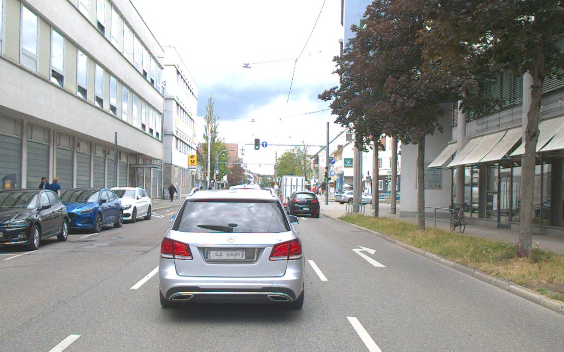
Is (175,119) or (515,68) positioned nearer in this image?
(515,68)

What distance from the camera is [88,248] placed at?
49.9 ft

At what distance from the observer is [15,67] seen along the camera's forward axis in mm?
21839

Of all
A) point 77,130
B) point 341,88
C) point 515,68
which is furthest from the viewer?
point 341,88

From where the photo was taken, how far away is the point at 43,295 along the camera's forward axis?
849 centimetres

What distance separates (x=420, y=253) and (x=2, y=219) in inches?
407

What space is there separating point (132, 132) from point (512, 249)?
1274 inches

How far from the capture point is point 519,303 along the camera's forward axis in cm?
915

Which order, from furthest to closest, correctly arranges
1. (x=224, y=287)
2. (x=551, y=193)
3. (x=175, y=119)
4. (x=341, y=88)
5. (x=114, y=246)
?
(x=175, y=119) → (x=341, y=88) → (x=551, y=193) → (x=114, y=246) → (x=224, y=287)

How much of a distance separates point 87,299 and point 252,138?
2070 inches

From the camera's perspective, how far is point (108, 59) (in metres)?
35.5

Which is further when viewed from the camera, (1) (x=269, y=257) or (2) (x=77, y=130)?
(2) (x=77, y=130)

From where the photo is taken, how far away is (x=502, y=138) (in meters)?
25.6

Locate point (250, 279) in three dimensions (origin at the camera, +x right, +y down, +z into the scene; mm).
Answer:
(-348, 1091, 6831)

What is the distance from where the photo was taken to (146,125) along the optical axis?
160 ft

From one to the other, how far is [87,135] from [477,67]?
2161 centimetres

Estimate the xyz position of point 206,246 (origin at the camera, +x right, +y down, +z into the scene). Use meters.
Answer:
(-0.85, 0.76, 6.88)

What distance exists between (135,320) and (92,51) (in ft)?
89.9

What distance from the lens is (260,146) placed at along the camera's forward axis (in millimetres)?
60522

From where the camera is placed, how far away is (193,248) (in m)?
6.90

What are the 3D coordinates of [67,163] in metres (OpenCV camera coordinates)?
(-10.95, -0.62, 31.09)

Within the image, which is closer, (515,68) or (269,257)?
(269,257)

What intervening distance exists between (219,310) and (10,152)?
19.5 meters
